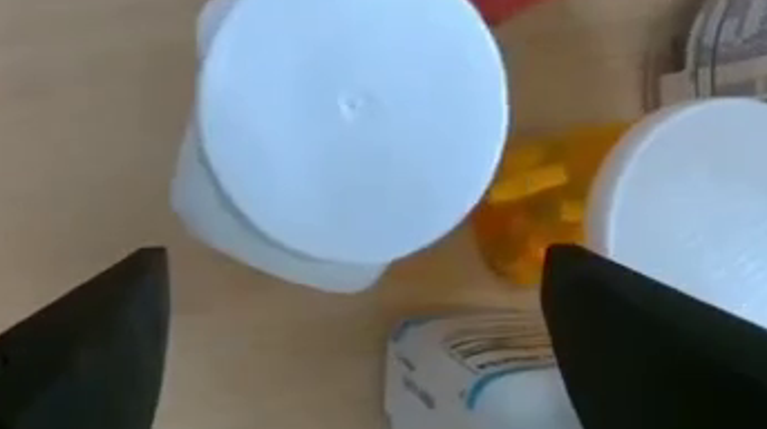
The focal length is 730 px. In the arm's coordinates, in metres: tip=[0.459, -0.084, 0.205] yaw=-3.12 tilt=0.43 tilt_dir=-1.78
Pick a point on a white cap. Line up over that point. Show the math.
White cap: at (349, 115)
Spot straight below the gripper: (370, 274)
Error right in the picture ≈ -0.007 m
Error up in the picture ≈ 0.022 m
Picture right, in the arm's axes = (cos(yaw), sin(yaw)) = (cos(-3.12), sin(-3.12)) = (-1.000, -0.022)
Picture up, in the arm's axes = (-sin(yaw), cos(yaw)) = (0.022, -1.000)
Move = error right × picture right + error up × picture up = -0.007 × (-1.000, -0.022) + 0.022 × (0.022, -1.000) = (0.007, -0.022) m
New position = tip + move = (0.459, -0.084) + (0.007, -0.022) = (0.466, -0.106) m
Distance to move = √(0.007² + (-0.022)²) = 0.023 m
Lined up already (within 0.02 m)? 0.023 ≥ 0.02, so no
